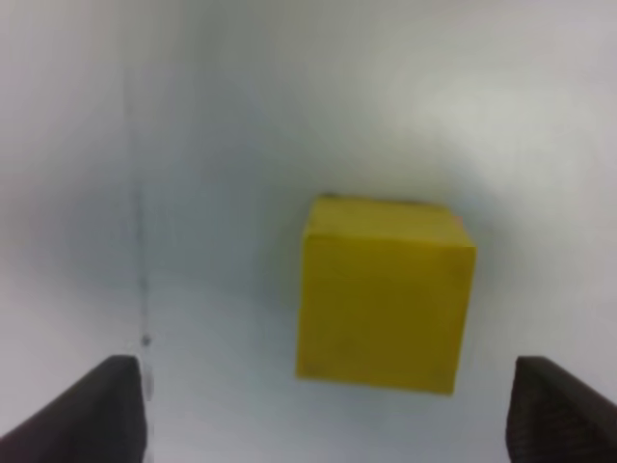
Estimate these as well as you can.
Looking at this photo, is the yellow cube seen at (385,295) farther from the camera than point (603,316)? Nope
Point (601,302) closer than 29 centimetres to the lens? Yep
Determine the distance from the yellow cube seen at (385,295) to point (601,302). 8.0 centimetres
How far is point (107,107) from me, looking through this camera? 18.0 centimetres
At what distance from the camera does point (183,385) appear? 21.5 centimetres
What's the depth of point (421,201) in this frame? 18.1 centimetres
